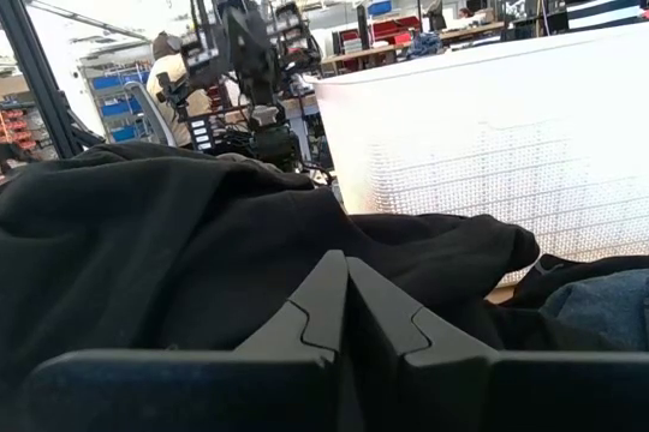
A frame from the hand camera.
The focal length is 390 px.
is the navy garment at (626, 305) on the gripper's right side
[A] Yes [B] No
A
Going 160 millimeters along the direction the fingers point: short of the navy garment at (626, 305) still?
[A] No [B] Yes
A
